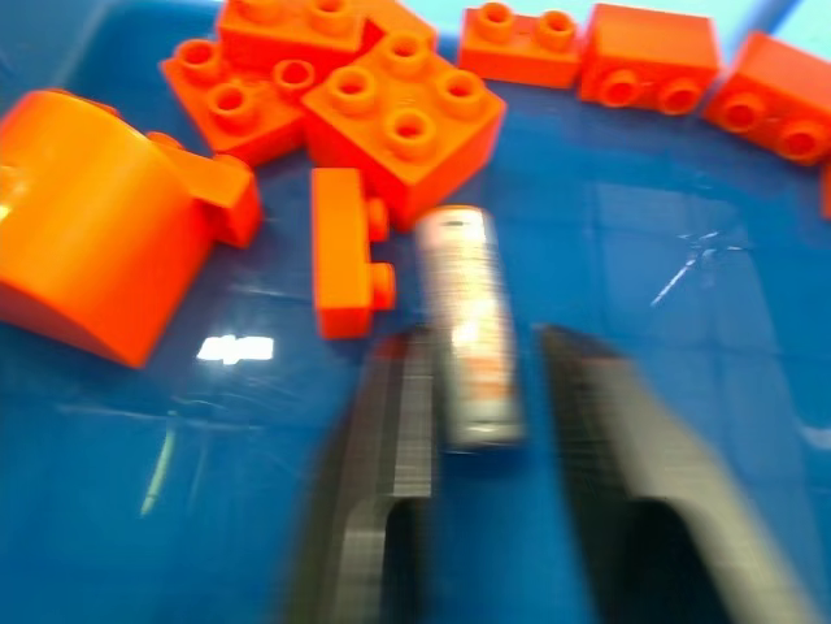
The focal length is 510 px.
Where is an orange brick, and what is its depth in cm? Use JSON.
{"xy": [399, 116], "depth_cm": 11.0}
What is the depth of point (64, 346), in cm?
10.3
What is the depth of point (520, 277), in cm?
12.1
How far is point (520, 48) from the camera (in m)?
0.14
